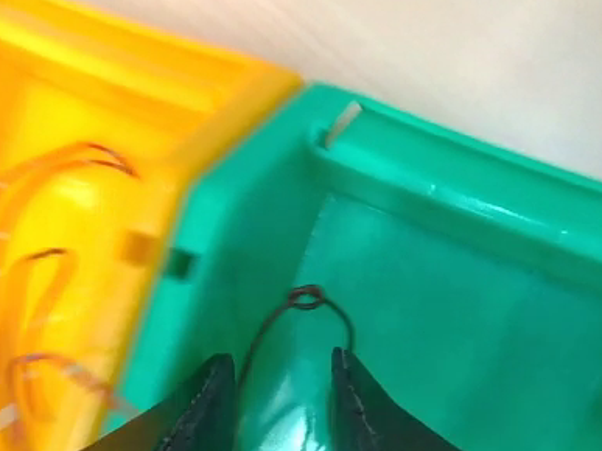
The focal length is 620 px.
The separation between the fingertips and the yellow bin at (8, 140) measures 6 inches.
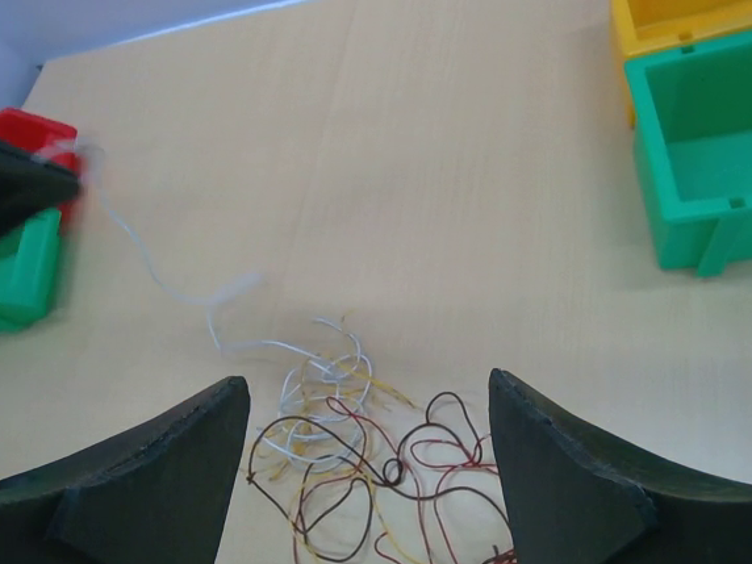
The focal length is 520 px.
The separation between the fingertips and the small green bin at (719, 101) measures 13 inches.
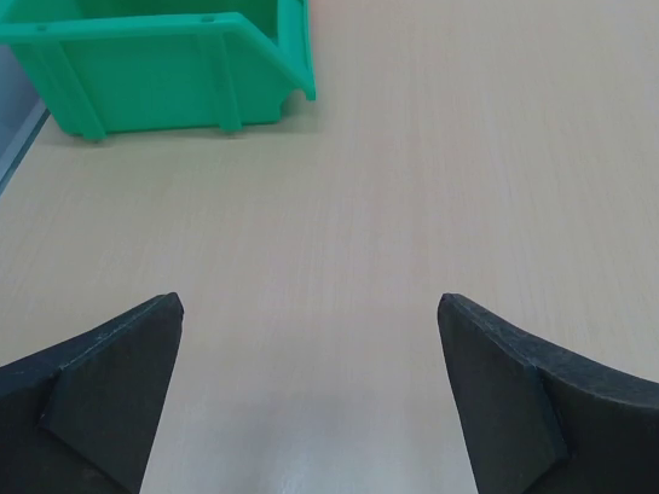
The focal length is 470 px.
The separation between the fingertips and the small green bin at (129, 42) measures 8 inches.
